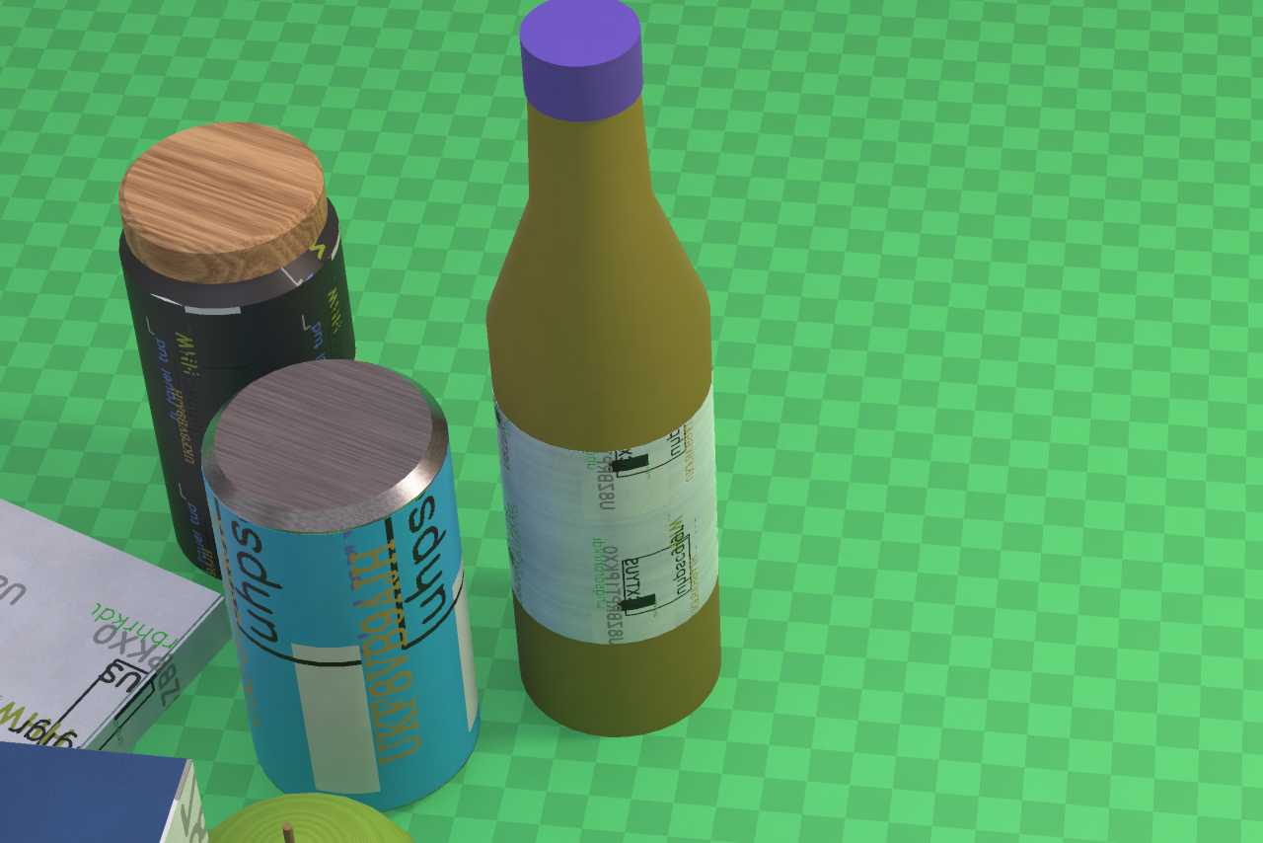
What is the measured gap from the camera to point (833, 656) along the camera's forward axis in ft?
3.08

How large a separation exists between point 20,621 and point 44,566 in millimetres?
23

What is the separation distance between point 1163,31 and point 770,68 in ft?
0.47

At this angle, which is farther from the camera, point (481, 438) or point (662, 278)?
point (481, 438)

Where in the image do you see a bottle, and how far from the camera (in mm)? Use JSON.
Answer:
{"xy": [603, 399], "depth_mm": 827}

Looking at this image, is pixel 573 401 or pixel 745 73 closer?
pixel 573 401

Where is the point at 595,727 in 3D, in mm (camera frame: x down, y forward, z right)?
(88, 917, -10)

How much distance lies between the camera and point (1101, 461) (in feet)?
3.26

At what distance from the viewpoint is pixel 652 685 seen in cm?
90.7

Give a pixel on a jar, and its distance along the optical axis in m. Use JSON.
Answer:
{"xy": [225, 287], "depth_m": 0.883}

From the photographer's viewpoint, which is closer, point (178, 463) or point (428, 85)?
point (178, 463)

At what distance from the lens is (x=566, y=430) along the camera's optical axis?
32.94 inches

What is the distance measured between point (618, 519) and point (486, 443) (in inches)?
6.30

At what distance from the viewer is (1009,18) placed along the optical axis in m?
1.16

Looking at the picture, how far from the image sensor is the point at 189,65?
3.816 ft

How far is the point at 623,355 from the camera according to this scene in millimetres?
822

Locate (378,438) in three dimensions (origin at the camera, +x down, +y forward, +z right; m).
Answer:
(0.005, 0.837, -0.067)

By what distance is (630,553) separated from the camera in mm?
867

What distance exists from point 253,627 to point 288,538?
45 mm
